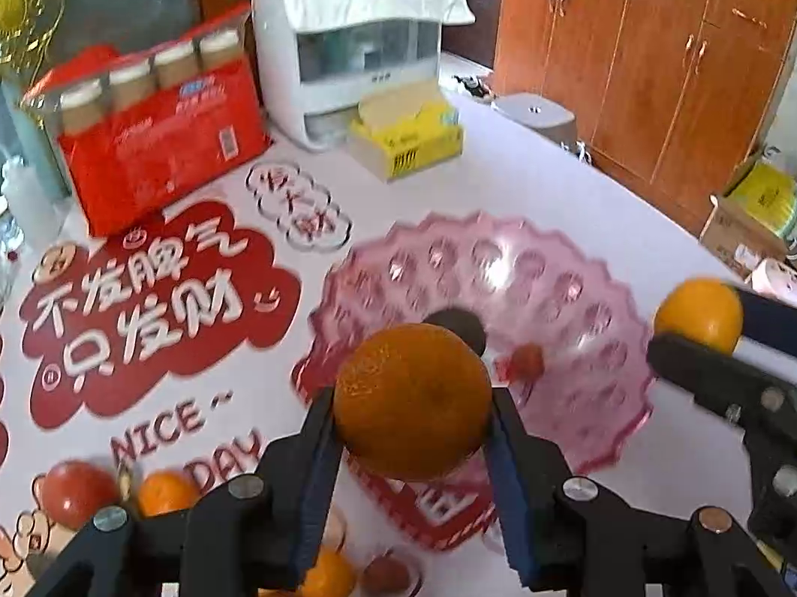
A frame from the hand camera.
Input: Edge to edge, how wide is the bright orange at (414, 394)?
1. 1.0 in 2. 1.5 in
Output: 2
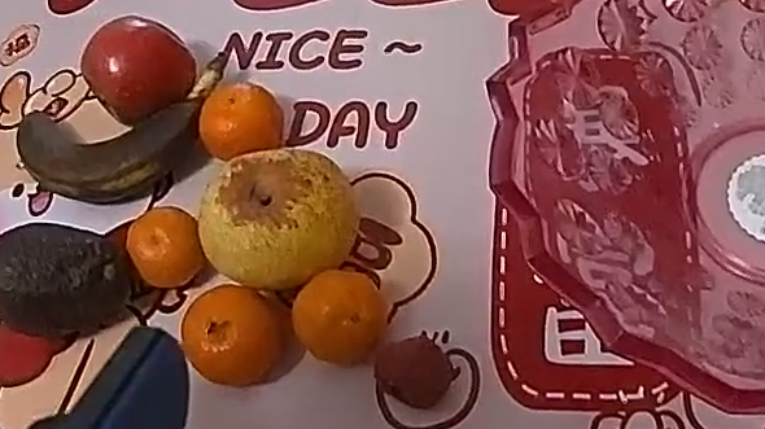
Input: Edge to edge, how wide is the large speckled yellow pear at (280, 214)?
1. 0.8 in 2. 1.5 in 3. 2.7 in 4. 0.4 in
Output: 3
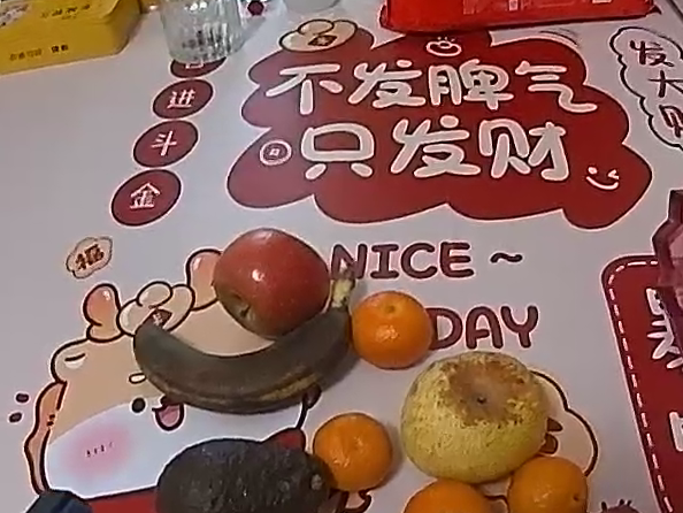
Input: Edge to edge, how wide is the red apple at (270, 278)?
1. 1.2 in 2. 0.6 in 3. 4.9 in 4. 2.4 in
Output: 4
